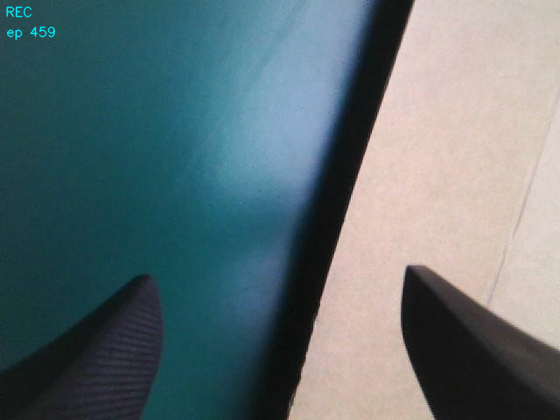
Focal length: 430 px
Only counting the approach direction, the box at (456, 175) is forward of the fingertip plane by 10.0 cm.
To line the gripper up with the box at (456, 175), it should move 8.8 cm to the right and 0.2 cm up.
